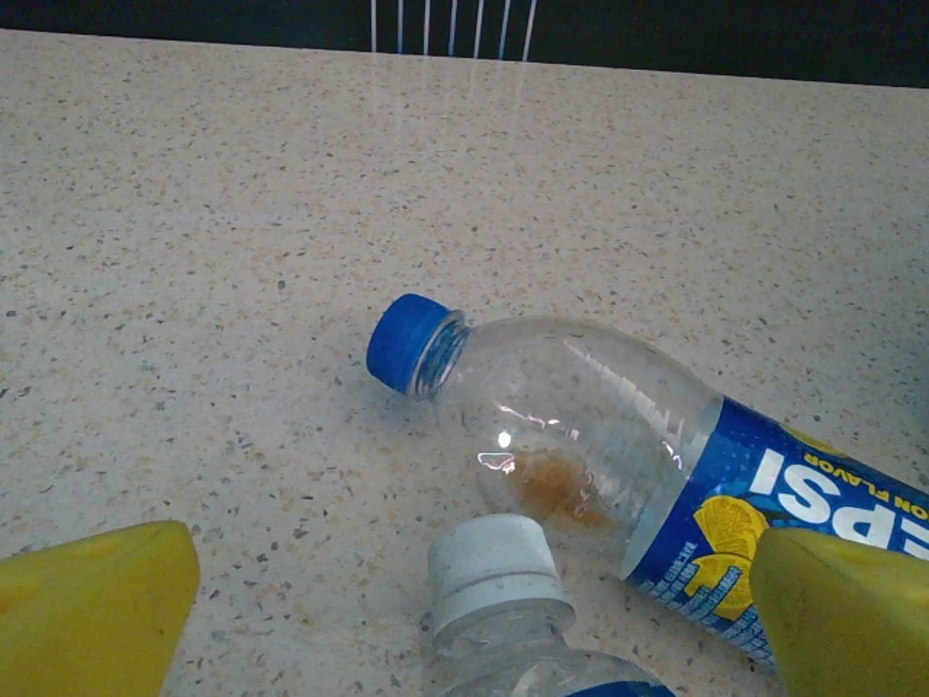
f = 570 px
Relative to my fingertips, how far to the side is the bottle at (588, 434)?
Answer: 30 mm right
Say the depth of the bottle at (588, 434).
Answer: 149 mm
